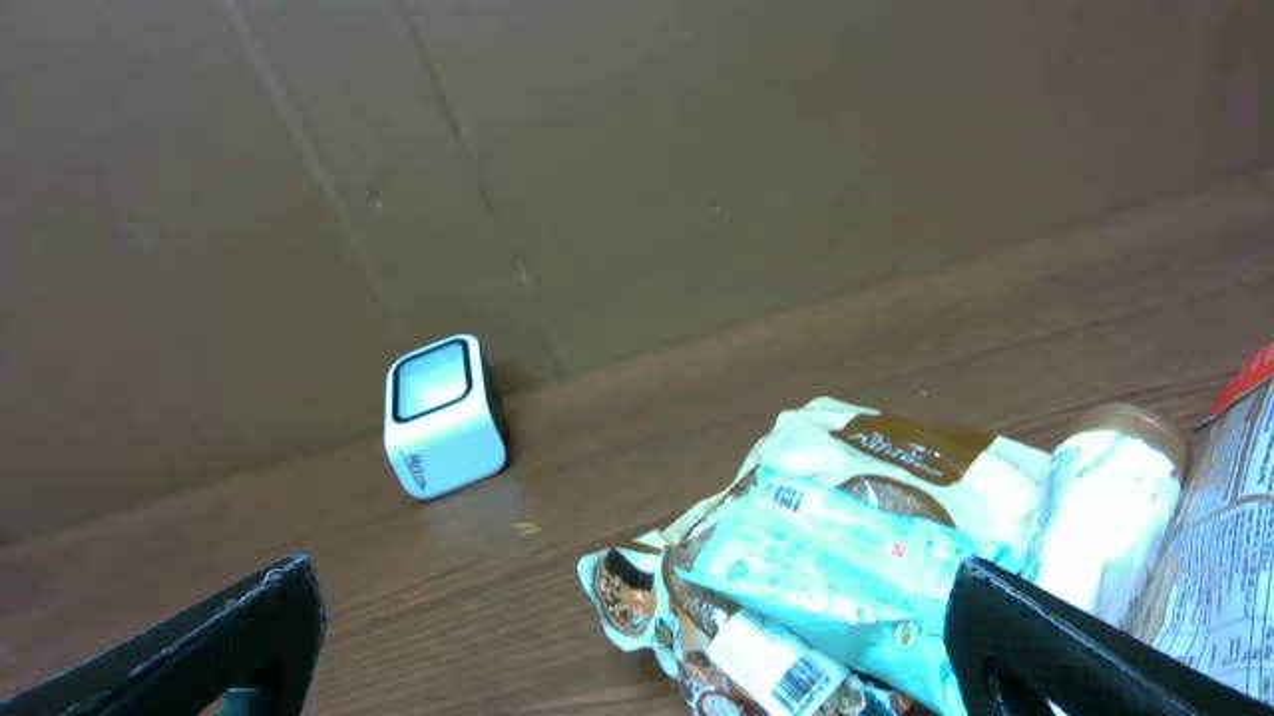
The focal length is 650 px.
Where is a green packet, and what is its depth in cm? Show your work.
Position in the image: (843, 567)
Endpoints: (819, 648), (872, 507)
Span in pixels = √((872 - 819)² + (648 - 507)²) = 151 px
Physical span ≈ 6.6 cm
Depth = focal length × physical span / span in pixels = 650 × 6.6 / 151 = 28.4 cm
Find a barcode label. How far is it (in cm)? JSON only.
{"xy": [803, 683], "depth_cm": 25.8}
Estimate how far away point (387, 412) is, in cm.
54.2
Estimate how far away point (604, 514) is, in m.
0.434
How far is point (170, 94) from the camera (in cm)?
56.5
